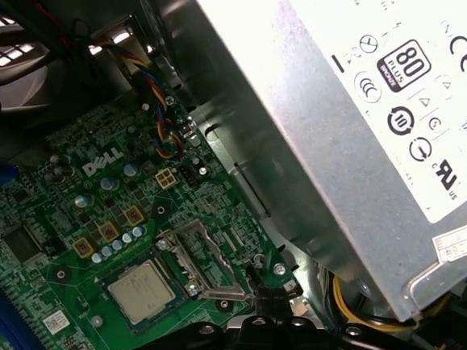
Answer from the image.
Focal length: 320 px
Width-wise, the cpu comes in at 0.033 metres.
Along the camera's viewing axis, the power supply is 0.074 metres out.
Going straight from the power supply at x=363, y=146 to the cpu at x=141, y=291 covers 0.177 metres.
